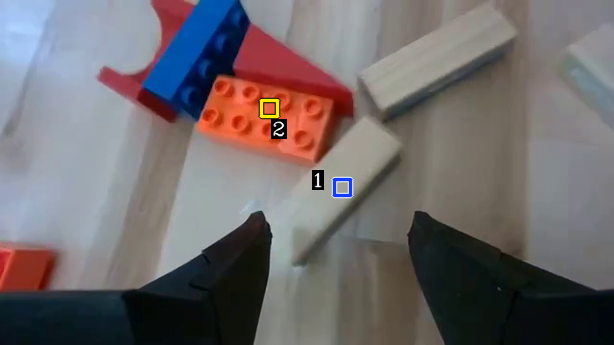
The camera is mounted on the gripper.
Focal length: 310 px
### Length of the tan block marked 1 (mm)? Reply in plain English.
Roughly 67 mm.

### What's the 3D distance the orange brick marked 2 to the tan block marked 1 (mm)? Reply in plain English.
They're about 52 mm apart.

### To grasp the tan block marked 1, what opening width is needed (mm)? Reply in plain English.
It measures about 27 mm.

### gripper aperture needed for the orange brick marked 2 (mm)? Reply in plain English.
It measures about 32 mm.

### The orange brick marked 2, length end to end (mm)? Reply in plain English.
I make the orange brick marked 2 about 65 mm.

